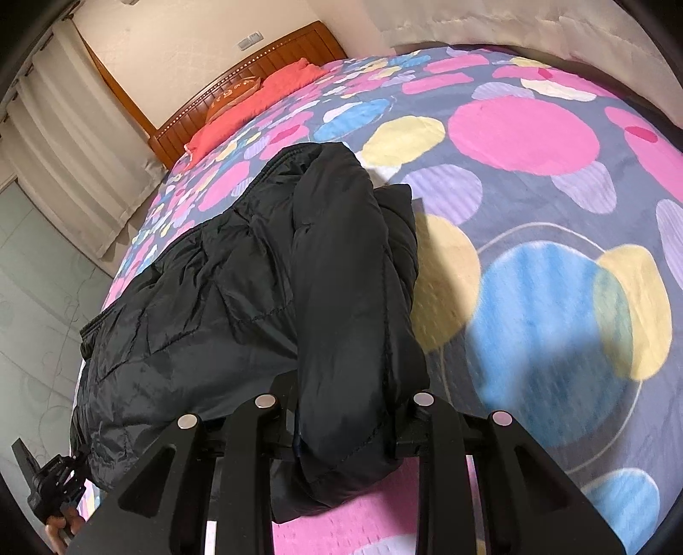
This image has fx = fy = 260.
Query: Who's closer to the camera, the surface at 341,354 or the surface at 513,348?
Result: the surface at 341,354
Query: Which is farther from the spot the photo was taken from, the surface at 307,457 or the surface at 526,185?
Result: the surface at 526,185
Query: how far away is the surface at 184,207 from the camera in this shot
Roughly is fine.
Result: 603 millimeters
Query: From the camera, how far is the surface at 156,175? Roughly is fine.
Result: 1439 millimeters
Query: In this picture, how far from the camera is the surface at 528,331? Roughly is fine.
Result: 109 millimeters
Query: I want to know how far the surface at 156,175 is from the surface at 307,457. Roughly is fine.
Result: 2140 millimeters
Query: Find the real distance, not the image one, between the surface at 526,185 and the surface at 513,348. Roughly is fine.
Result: 123 millimeters
